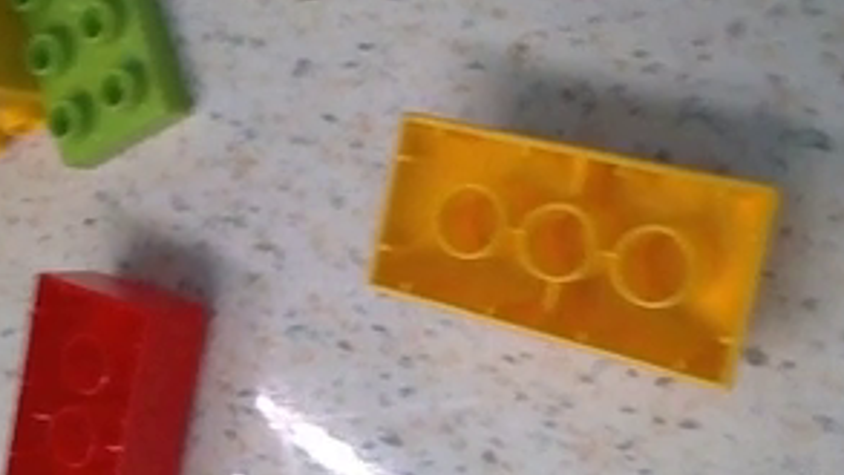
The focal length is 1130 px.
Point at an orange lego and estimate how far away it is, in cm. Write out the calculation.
Location: (574, 243)
Edges: (381, 195), (758, 289)
Span in the image = sqrt((758 - 381)^2 + (289 - 195)^2) = 389 px
Physical span: about 6.4 cm
Distance = focal length * physical span / span in the image = 1130 * 6.4 / 389 = 18.6 cm
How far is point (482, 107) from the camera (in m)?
0.211
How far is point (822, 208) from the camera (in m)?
0.182
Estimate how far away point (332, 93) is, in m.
0.227
